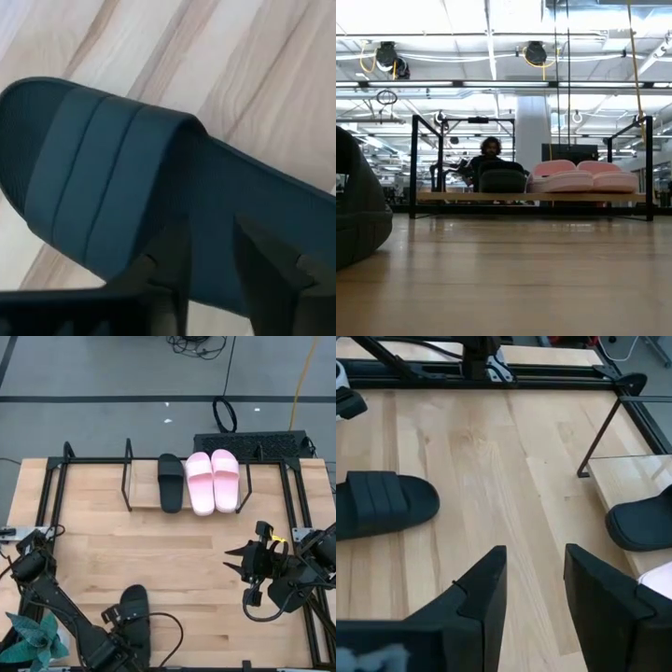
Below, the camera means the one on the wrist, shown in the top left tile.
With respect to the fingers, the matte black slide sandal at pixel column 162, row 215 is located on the left.
